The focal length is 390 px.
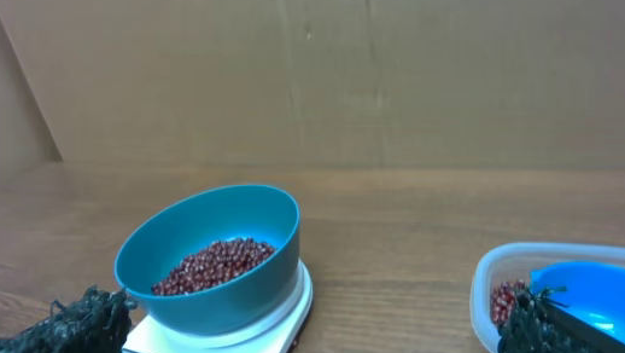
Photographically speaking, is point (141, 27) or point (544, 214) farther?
point (141, 27)

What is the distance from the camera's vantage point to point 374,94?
59.9 cm

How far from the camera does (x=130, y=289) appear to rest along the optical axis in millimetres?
335

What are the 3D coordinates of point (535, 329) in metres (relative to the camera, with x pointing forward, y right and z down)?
(0.084, 0.048, 0.033)

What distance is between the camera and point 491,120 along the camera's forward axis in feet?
1.805

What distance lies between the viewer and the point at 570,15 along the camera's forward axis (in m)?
0.460

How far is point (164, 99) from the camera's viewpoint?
30.06 inches

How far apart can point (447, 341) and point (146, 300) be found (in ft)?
0.806

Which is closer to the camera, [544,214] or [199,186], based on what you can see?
[544,214]

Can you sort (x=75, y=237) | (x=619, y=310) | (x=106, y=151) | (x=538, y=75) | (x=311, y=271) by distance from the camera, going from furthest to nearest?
1. (x=106, y=151)
2. (x=75, y=237)
3. (x=538, y=75)
4. (x=311, y=271)
5. (x=619, y=310)

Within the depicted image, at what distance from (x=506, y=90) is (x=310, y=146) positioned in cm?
31.9

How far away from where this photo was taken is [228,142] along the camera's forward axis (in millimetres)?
751

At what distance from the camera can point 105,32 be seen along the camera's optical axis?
745mm

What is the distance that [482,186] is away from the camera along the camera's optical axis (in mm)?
541

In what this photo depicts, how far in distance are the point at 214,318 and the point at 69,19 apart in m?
0.738

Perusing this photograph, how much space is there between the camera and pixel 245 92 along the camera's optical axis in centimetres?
68.6

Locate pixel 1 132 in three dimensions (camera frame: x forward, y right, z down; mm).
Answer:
(918, -724, -103)

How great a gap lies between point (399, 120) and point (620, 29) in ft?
0.952

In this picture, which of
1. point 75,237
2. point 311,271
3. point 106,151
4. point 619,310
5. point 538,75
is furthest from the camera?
point 106,151

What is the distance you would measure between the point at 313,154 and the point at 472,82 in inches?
11.18

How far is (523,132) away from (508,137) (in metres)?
0.020

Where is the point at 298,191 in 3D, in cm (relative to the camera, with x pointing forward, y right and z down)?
(62.3, -2.1, 2.4)

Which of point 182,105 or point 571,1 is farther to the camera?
point 182,105
